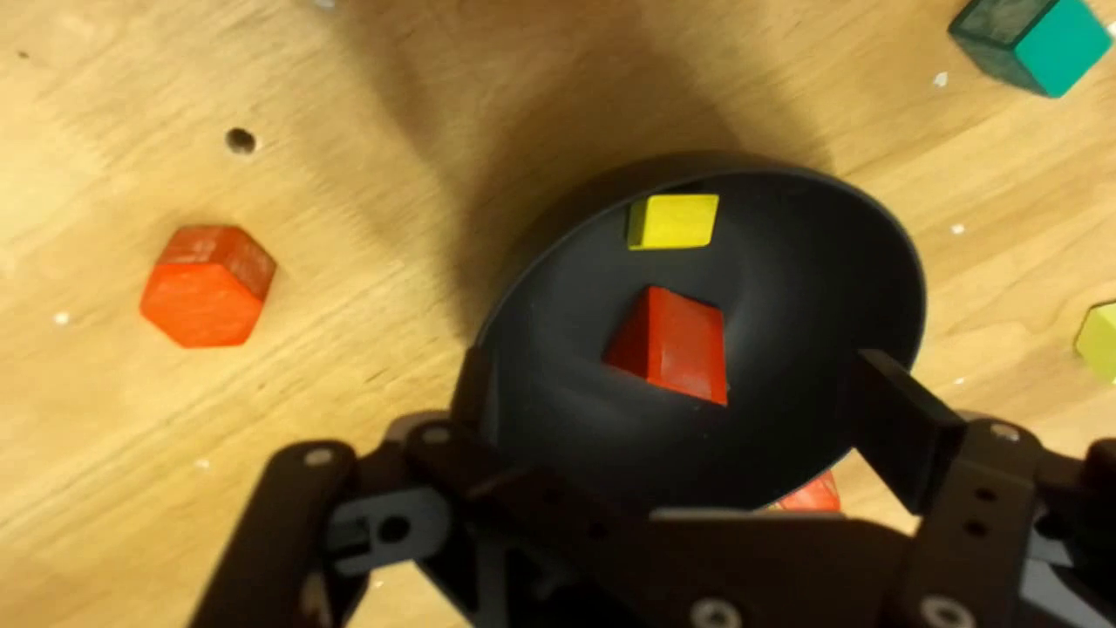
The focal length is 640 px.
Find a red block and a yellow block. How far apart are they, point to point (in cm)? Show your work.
Red block: pixel (668, 343), depth ≈ 26.5 cm
Yellow block: pixel (672, 219), depth ≈ 23.9 cm
Gap across the image ≈ 4.7 cm
Depth gap = 26.5 - 23.9 = 2.6 cm
Total distance = √(gap across the image² + depth gap²) = √(4.7² + 2.6²) = 5.4 cm
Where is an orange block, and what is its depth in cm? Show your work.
Pixel: (214, 269)
Edges: (182, 346), (235, 226)
Span in pixels = √((235 - 182)² + (346 - 226)²) = 131 px
Actual span ≈ 4.6 cm
Distance = focal length · actual span / span in pixels = 640 · 4.6 / 131 = 22.5 cm
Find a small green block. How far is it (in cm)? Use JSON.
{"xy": [1036, 42], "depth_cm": 21.5}
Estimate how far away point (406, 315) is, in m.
0.270
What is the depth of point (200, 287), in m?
0.214
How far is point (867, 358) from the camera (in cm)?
15.0
